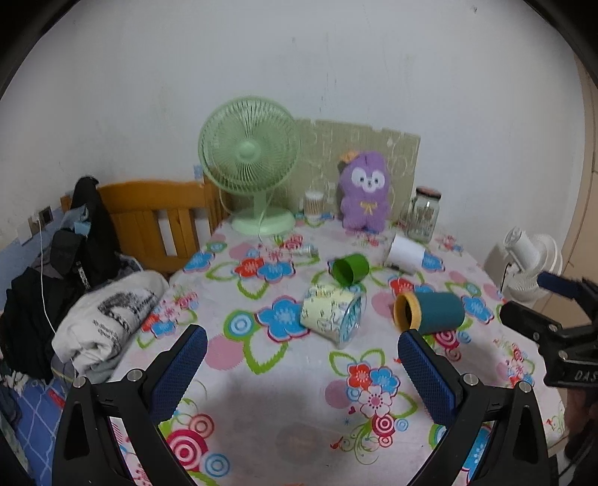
From the viewpoint, the point at <173, 126> is farther than the point at <188, 360> by approximately 467 millimeters.
The point at <261, 358> lies at roughly 273 millimeters from the camera.
The distance from the camera to the point at <164, 154> comes out to 603 millimeters.
The point at <444, 179> is farther from the camera than the point at <327, 363> by 333 millimeters.
